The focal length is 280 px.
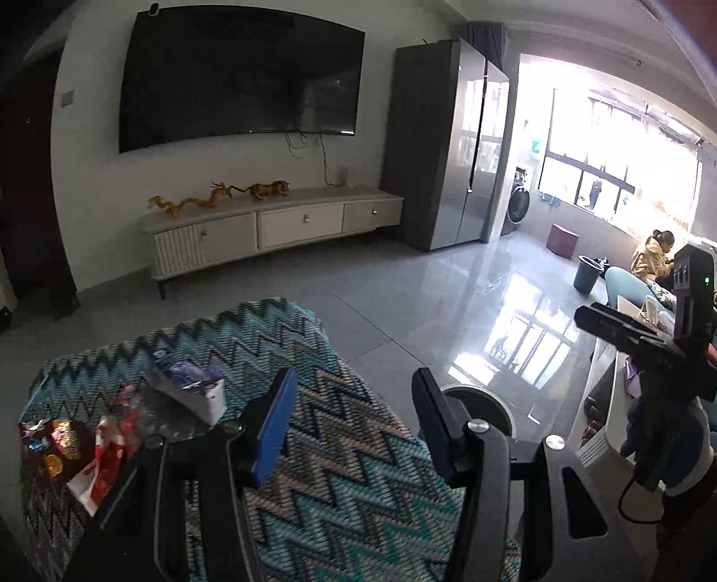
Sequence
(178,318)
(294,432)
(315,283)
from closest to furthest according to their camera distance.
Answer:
(294,432) → (178,318) → (315,283)

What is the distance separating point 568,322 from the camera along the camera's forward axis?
147.8 cm

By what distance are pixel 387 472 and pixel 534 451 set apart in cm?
25.1

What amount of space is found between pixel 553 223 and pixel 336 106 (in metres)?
3.28

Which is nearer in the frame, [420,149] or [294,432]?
[294,432]

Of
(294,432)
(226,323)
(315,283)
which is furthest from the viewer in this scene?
(315,283)

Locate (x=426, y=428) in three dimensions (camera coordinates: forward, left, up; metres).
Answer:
(0.092, -0.027, -0.047)

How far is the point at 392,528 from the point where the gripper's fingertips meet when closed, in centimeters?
21.7

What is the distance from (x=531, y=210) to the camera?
3.21 m

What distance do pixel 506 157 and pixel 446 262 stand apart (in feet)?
4.40

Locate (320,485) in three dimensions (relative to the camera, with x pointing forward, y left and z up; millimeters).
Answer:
(248, 37, -199)

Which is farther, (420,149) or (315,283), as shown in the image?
(420,149)

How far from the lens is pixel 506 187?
2338mm

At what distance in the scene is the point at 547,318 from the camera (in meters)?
1.49

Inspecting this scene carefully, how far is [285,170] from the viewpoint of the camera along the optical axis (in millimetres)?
1645

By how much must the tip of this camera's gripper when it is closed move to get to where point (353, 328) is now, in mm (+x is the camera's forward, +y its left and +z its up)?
(1102, 6, -85)

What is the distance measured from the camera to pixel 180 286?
1.33 meters

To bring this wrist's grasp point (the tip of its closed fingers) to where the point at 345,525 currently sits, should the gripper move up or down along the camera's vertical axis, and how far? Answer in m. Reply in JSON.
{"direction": "down", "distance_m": 0.192}

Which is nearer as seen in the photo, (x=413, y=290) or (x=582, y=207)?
(x=413, y=290)

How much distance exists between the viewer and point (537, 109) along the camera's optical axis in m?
2.43

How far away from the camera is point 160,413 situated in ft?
0.83

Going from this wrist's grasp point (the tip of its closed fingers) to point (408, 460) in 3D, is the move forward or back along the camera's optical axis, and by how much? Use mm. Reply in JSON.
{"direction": "forward", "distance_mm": 150}

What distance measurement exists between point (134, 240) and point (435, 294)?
5.967 ft

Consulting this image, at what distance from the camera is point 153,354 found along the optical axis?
1.182ft

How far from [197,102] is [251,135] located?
42.5 centimetres

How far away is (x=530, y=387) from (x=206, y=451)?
1.28 m

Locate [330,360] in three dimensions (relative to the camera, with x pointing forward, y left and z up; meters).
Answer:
(0.411, 0.038, -0.088)
